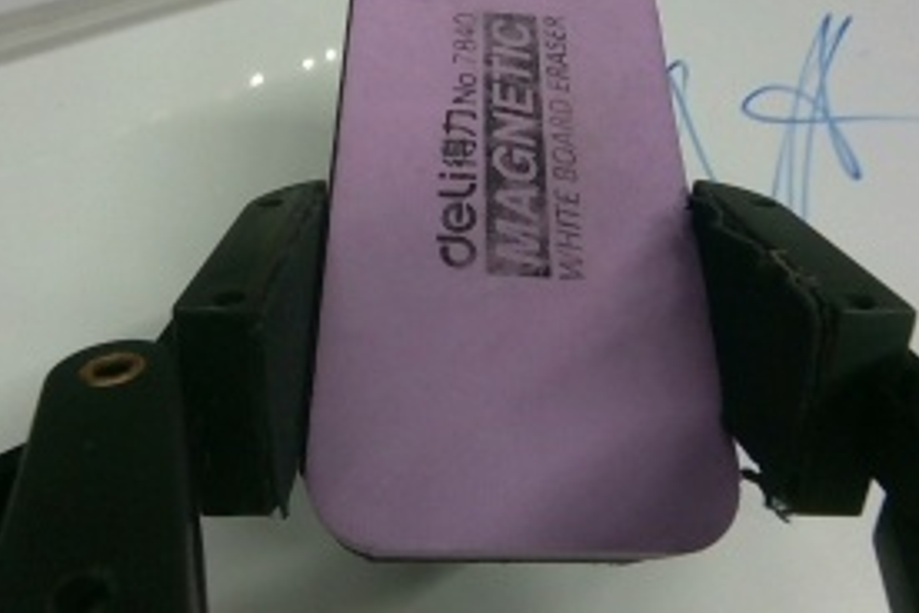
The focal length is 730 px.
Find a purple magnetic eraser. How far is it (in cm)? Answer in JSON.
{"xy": [521, 441], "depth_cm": 8.2}
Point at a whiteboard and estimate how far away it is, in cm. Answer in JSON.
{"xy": [907, 44], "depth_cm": 24.7}
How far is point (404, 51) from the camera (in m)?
0.104
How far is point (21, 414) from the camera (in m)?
0.139
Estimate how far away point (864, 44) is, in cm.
24.3
